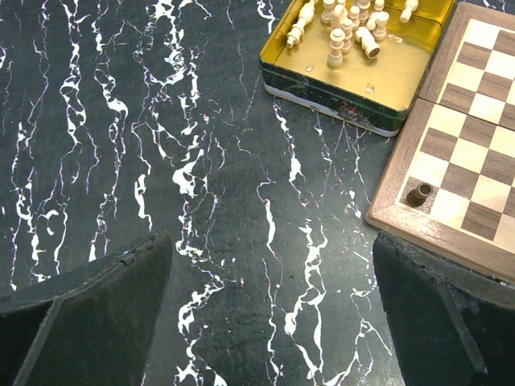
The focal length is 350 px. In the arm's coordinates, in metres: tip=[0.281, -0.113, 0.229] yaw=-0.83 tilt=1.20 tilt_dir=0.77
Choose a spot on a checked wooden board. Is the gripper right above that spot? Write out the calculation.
Checked wooden board: at (512, 140)
Going straight down, the gripper lands at: (291, 280)
Offset right in the picture ≈ 0.226 m
Offset up in the picture ≈ 0.131 m
Picture right, in the arm's axes = (cos(yaw), sin(yaw)) = (cos(-0.83), sin(-0.83)) = (0.675, -0.738)
Picture up, in the arm's axes = (-sin(yaw), cos(yaw)) = (0.738, 0.675)
Move = offset right · picture right + offset up · picture up = 0.226 · (0.675, -0.738) + 0.131 · (0.738, 0.675) = (0.249, -0.078) m
Goal = tip + move = (0.281, -0.113) + (0.249, -0.078) = (0.530, -0.191) m
Distance to move = √(0.249² + (-0.078)²) = 0.261 m
Lined up (within 0.02 m)? 0.261 ≥ 0.02, so no
